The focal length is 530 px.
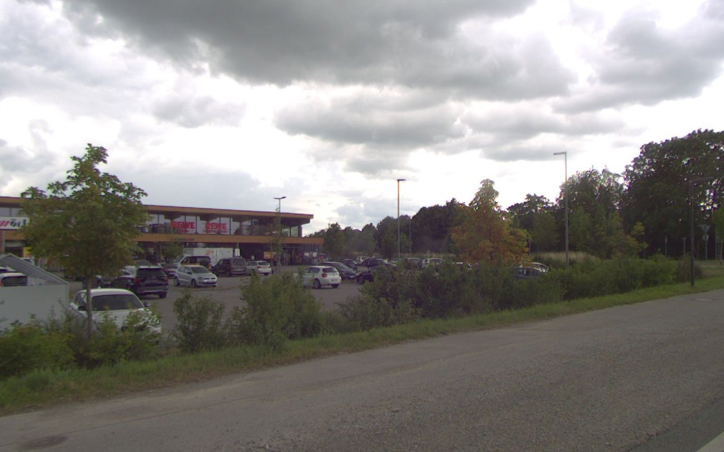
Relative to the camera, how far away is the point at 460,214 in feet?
70.5

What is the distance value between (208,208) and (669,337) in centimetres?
7197

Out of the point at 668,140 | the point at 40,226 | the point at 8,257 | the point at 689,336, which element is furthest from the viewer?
the point at 668,140

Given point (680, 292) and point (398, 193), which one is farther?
point (398, 193)

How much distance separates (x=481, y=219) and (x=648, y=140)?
64594mm

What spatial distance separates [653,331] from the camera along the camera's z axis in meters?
9.90

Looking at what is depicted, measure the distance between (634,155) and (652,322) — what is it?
7167 centimetres

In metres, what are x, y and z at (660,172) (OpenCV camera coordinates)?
(40.81, -6.99, 73.65)

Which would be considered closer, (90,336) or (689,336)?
(689,336)

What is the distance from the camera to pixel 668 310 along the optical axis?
1315cm

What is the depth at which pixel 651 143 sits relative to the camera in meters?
72.9

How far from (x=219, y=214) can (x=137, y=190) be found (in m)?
70.1

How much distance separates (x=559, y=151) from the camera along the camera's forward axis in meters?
33.4

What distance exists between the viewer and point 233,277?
156ft

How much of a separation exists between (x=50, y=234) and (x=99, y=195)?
126 centimetres

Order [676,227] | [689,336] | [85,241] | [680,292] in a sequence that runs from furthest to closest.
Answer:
1. [676,227]
2. [680,292]
3. [85,241]
4. [689,336]

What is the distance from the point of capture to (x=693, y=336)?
921 centimetres

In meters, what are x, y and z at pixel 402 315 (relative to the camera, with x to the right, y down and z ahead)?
(1.04, 2.23, 13.84)

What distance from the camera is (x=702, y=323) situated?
10.9m

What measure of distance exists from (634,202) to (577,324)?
70942mm

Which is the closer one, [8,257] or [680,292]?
[8,257]

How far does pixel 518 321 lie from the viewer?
451 inches

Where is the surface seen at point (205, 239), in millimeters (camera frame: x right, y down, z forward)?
(-20248, 1739, 68716)
